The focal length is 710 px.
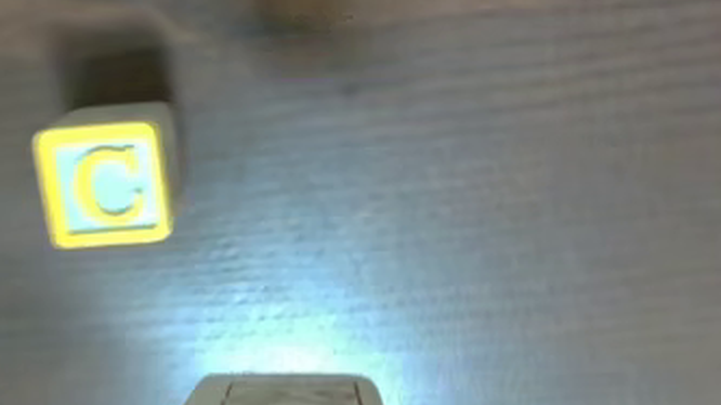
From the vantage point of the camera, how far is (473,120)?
0.665 ft

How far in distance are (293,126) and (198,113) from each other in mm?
27

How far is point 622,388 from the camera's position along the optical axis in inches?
9.17

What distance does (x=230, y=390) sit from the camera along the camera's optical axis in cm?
10.1

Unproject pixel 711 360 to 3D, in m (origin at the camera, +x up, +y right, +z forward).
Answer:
(-0.050, 0.110, 0.233)

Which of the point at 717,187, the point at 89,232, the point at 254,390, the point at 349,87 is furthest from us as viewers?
the point at 717,187

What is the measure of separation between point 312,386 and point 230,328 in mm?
115

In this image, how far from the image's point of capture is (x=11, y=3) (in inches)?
7.07

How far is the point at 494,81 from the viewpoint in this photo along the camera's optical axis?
20.0 centimetres

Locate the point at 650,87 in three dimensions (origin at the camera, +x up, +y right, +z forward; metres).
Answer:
(0.031, 0.078, 0.206)

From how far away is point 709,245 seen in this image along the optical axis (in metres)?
0.222

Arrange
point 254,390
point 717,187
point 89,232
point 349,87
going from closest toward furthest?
point 254,390, point 89,232, point 349,87, point 717,187

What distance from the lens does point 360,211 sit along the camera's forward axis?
0.206 m

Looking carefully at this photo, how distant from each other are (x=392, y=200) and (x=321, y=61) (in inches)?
1.74

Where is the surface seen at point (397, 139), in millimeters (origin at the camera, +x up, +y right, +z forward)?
(17, 9, 202)

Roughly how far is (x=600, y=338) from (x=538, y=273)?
0.103 ft

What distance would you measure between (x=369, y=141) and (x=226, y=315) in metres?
0.068

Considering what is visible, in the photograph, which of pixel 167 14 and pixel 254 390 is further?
pixel 167 14

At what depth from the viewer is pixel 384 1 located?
191 mm

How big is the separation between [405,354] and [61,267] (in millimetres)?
109

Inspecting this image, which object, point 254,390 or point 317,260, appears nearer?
point 254,390

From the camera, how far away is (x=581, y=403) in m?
0.233
